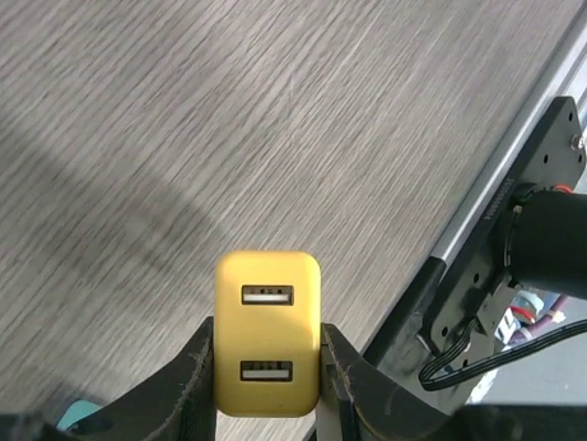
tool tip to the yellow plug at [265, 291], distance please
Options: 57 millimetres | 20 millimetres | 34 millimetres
34 millimetres
